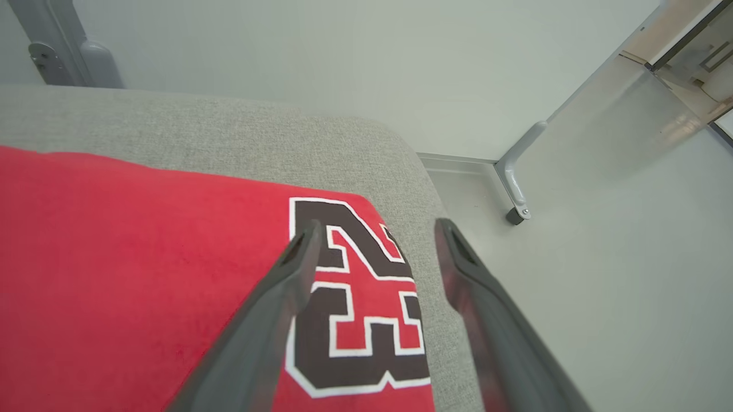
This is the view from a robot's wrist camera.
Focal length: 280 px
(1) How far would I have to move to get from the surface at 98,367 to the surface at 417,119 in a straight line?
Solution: Roughly 70.0 cm
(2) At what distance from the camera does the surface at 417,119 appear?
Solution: Roughly 69.8 cm
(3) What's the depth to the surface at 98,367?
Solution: Roughly 8.5 cm
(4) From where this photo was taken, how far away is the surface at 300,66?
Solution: Roughly 52.3 cm
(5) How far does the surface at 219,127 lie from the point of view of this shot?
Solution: Roughly 24.2 cm
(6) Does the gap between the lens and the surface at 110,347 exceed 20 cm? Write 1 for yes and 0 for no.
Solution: 0
